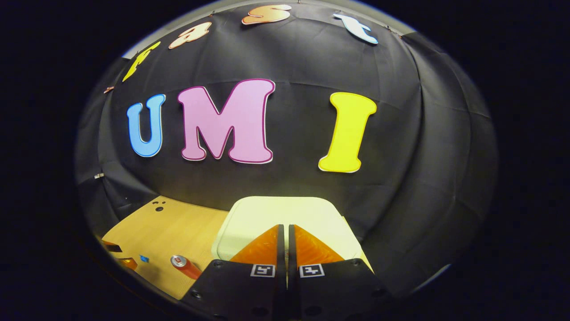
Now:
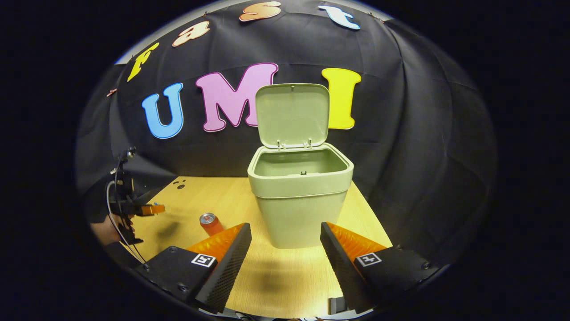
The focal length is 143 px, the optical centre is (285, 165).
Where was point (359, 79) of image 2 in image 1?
[374, 109]
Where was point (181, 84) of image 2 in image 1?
[163, 97]
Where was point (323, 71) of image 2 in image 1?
[332, 96]
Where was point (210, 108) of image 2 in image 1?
[190, 132]
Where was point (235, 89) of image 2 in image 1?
[219, 111]
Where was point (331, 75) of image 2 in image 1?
[342, 102]
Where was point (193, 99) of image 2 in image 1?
[175, 117]
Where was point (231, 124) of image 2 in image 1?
[212, 155]
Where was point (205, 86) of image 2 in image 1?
[187, 103]
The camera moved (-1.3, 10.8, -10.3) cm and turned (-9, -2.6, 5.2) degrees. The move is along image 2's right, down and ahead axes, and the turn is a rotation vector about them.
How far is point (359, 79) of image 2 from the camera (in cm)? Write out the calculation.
Match in image 1: (374, 109)
Lens distortion: too large to triangulate
Depth by eye ~ 42.8 cm
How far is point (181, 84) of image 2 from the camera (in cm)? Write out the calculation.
Match in image 1: (163, 97)
Lens distortion: too large to triangulate
Depth by eye ~ 42.7 cm
